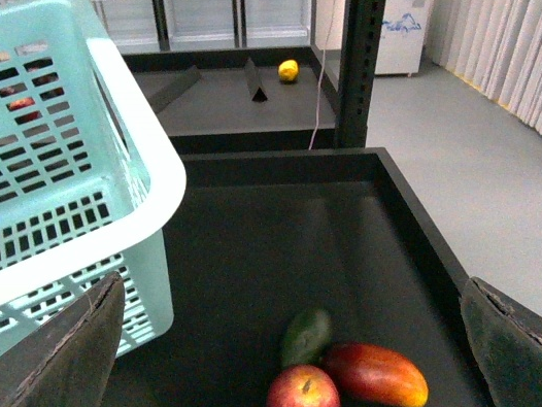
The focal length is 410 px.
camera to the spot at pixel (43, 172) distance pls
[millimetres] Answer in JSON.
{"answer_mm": 394}
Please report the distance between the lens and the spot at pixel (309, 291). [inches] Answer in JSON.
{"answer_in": 25.1}
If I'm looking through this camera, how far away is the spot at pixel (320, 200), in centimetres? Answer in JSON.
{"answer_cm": 83.7}
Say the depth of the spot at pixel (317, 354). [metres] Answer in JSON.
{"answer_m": 0.500}
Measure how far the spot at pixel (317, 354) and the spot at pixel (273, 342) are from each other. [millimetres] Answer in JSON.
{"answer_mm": 78}
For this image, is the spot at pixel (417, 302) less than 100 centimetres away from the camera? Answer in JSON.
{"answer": true}
